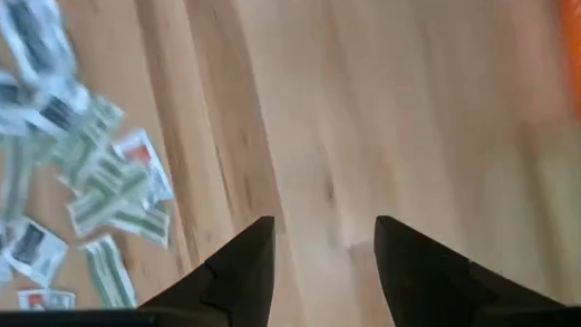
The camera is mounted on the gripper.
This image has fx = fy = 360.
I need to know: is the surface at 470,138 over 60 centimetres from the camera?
No.

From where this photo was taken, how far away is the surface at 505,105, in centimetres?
Approximately 25.2 centimetres.

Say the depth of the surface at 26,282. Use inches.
Approximately 13.3 inches.

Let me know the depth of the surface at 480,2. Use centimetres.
Approximately 25.1 centimetres.

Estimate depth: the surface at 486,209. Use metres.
Approximately 0.258 metres.

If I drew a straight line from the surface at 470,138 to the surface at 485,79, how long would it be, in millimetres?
Approximately 43 millimetres.

